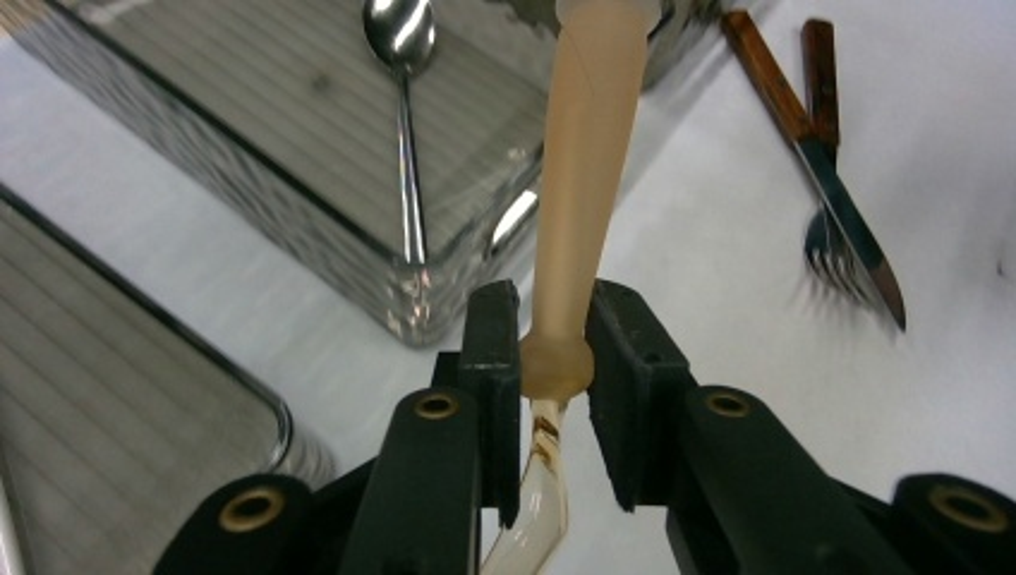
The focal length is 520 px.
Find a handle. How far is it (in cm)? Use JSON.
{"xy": [602, 41], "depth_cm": 8.5}
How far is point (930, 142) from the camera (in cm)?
29.3
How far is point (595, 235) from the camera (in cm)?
8.5
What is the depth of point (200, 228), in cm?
21.7
